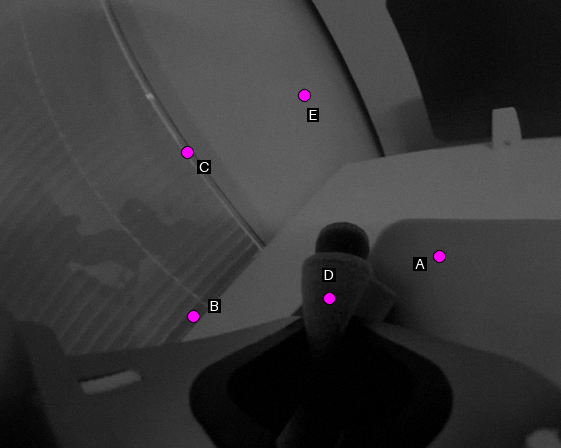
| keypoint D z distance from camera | 8.3 centimeters |
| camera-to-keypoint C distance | 32.8 centimeters |
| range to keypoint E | 41.5 centimeters |
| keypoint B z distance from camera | 35.6 centimeters |
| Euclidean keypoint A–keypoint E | 43.4 centimeters |
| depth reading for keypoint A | 14.5 centimeters |
